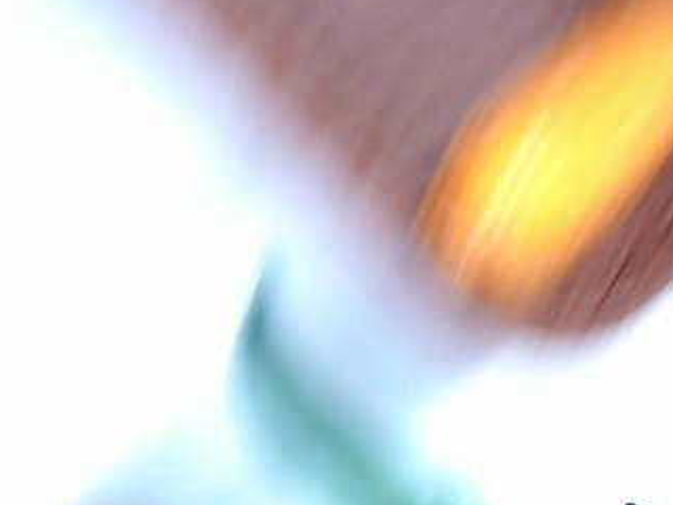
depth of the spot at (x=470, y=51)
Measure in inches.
Depth: 16.2 inches.
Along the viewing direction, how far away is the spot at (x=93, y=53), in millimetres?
It's roughly 483 millimetres from the lens.
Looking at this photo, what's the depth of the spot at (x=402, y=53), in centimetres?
41.6 centimetres, roughly.
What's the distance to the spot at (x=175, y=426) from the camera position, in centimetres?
I'd estimate 39.4 centimetres.
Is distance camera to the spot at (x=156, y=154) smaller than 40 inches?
Yes.
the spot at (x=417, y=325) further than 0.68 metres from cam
No.
